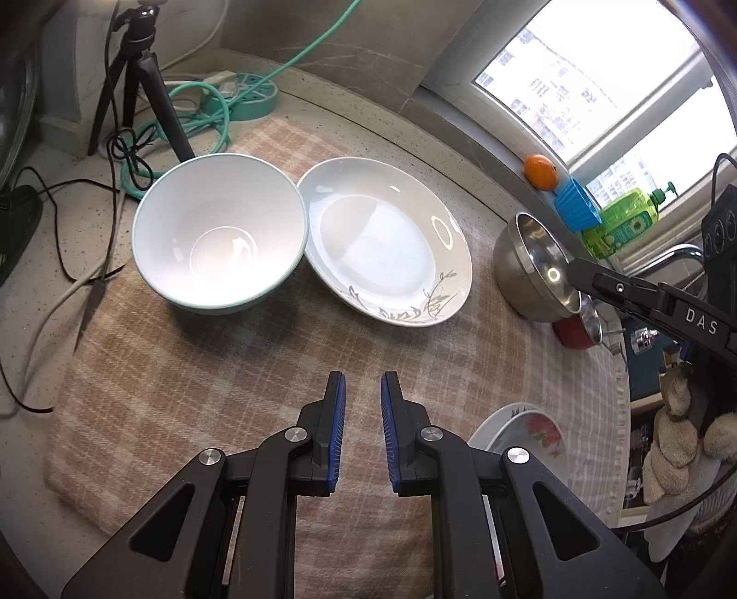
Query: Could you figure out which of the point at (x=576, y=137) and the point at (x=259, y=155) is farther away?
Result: point at (x=576, y=137)
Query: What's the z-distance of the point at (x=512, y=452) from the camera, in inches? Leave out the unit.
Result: 2.6
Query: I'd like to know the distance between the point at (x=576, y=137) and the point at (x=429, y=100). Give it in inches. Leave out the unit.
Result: 13.7
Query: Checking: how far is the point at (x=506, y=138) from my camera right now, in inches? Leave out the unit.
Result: 17.4
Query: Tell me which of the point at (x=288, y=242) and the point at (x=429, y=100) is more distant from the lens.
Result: point at (x=429, y=100)
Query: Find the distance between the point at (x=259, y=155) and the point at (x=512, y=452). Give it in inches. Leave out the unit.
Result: 11.8
